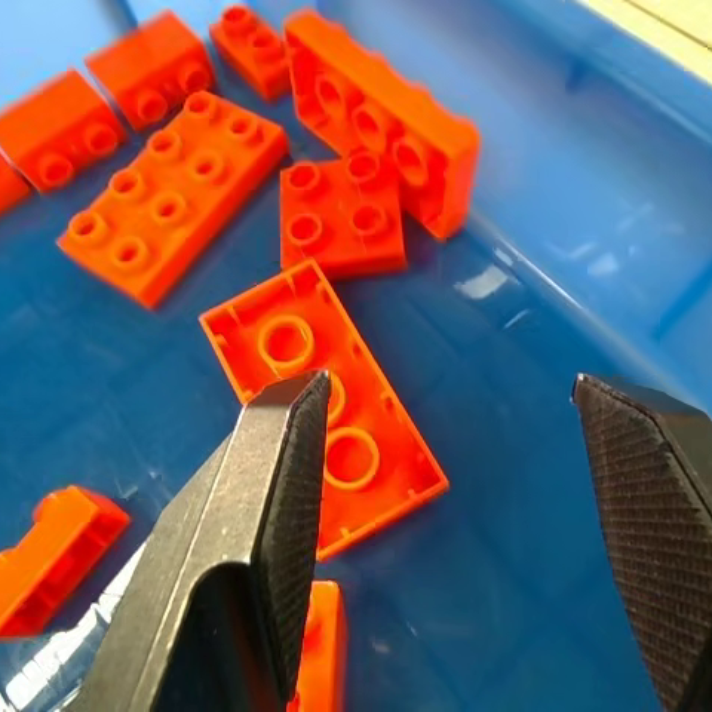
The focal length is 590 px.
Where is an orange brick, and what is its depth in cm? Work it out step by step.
Location: (162, 208)
Opposite edges: (101, 277), (244, 111)
Span in the image = √((244 - 101)² + (277 - 111)²) = 219 px
True span ≈ 6.5 cm
Distance from the camera = focal length · true span / span in the image = 590 · 6.5 / 219 = 17.5 cm
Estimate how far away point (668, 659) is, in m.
0.069
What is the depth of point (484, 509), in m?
0.130
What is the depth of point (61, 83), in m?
0.181
